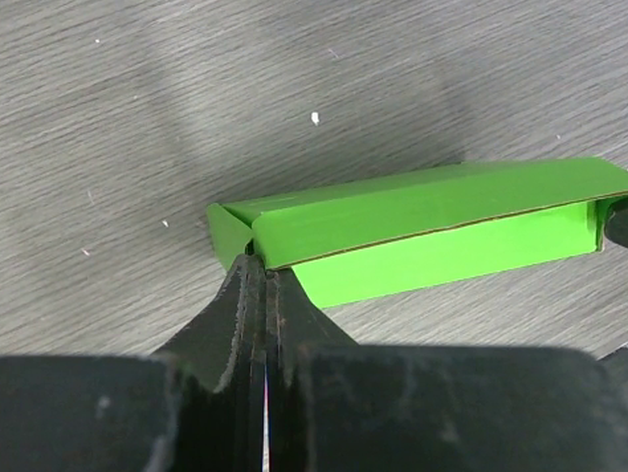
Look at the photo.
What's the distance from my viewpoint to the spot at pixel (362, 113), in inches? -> About 9.4 inches from the camera.
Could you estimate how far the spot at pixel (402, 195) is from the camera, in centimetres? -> 16.1 centimetres.
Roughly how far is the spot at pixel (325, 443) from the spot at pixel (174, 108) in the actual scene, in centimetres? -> roughly 19.9 centimetres
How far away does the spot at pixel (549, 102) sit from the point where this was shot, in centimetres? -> Roughly 27.0 centimetres from the viewpoint.
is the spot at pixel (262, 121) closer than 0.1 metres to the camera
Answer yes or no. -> no
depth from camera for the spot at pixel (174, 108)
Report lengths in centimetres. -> 21.0 centimetres or so.
